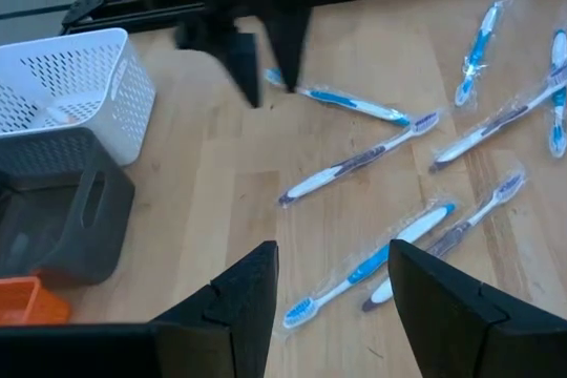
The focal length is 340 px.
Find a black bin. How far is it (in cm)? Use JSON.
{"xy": [48, 189], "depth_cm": 40.0}
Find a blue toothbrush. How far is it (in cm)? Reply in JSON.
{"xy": [373, 109], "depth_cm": 37.0}
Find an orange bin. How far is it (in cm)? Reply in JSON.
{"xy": [11, 300], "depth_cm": 30.5}
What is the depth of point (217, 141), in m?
0.40
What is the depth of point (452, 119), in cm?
35.8
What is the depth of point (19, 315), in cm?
32.1
